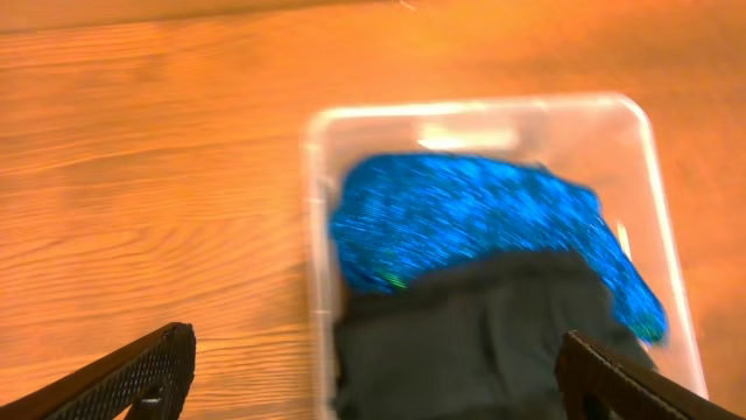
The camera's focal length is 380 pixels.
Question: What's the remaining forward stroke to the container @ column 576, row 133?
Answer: about 26.4 cm

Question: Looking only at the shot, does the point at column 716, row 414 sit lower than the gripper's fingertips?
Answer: yes

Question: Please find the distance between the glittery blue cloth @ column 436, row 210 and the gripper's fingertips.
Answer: about 21.0 cm

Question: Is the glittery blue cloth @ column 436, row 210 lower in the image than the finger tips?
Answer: no

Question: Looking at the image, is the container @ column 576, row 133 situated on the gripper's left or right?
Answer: right

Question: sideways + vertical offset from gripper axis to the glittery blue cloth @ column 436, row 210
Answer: right: 4.8 cm, then down: 5.8 cm

